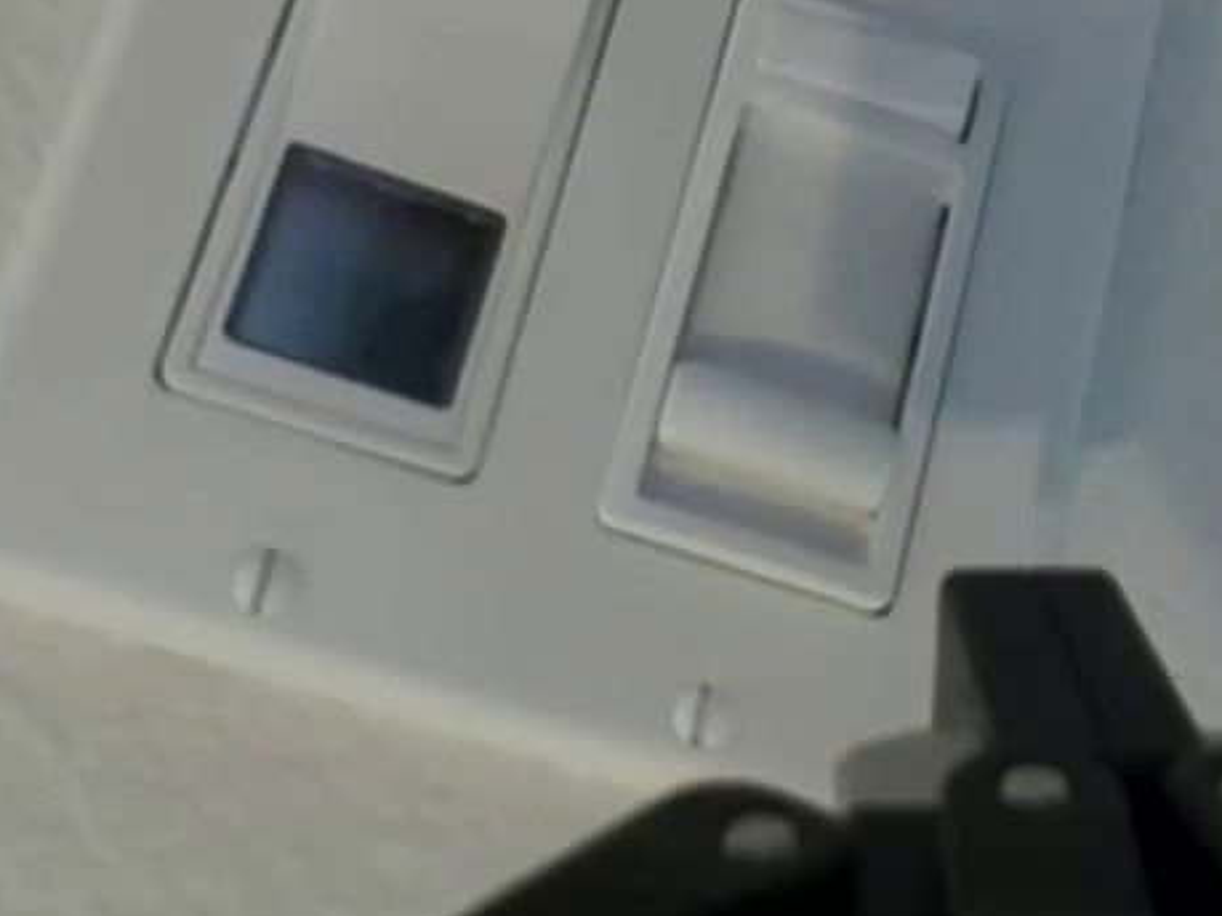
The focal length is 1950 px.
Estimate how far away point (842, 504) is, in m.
0.209
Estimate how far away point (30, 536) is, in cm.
18.9
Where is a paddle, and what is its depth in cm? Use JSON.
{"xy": [448, 33], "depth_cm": 21.2}
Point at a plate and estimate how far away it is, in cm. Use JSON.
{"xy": [648, 113], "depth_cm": 21.5}
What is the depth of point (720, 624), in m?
0.202
